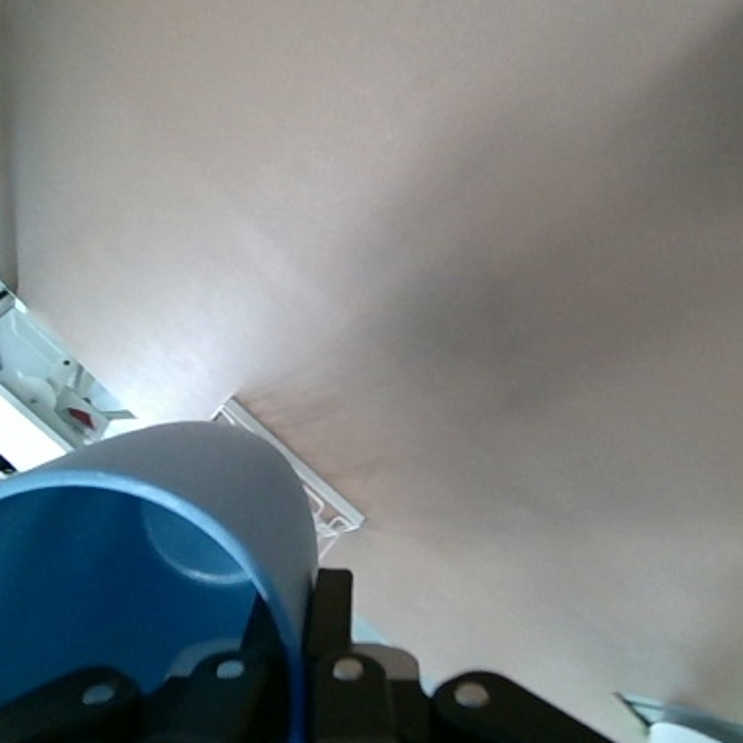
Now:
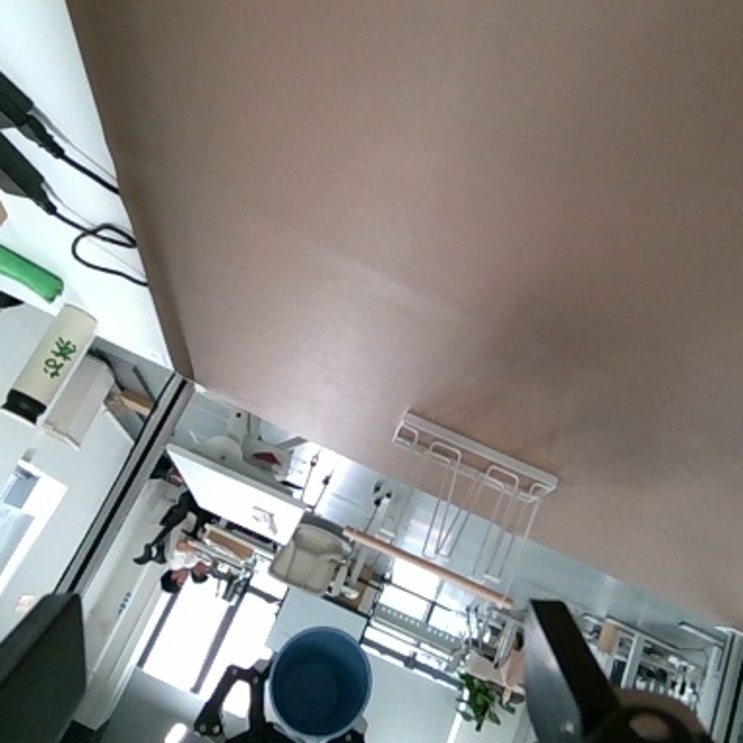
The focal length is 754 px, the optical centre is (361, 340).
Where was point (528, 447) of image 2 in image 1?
[344, 474]
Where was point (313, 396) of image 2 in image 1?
[137, 351]
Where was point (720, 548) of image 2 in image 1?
[501, 639]
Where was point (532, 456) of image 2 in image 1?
[344, 485]
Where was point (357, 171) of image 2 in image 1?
[252, 71]
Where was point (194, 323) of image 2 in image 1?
[31, 223]
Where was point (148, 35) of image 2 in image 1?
out of view
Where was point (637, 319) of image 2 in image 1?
[501, 353]
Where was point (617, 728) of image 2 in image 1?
on the gripper
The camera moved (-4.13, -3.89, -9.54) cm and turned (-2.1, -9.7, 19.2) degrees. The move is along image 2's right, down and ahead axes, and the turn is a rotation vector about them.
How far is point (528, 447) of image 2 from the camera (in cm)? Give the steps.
In image 1: (344, 474)
Lens distortion: small
With the camera's turn undone = (344, 474) rotated by (2.1, 9.7, -19.2) degrees = (511, 425)
Disparity in y = 425 - 447 = -22 px
Pixels from centre = 425 - 340 = 85 px
Depth = (focal length * move down - pixels from centre * move ahead) / disparity = (754 * (-3.89) - 85 * (-9.54)) / (-22) = (-2933.06 - (-810.9)) / (-22) = -2122.16 / (-22) = 96.5 cm
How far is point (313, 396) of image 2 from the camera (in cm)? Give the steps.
In image 1: (137, 351)
Lens distortion: small
With the camera's turn undone = (137, 351) rotated by (2.1, 9.7, -19.2) degrees = (279, 374)
Disparity in x = 279 - 313 = -34 px
Pixels from centre = 279 - 361 = -82 px
Depth = (focal length * move right - pixels from centre * move ahead) / disparity = (754 * (-4.13) - (-82) * (-9.54)) / (-34) = (-3114.02 - 782.28) / (-34) = -3896.3 / (-34) = 114.6 cm
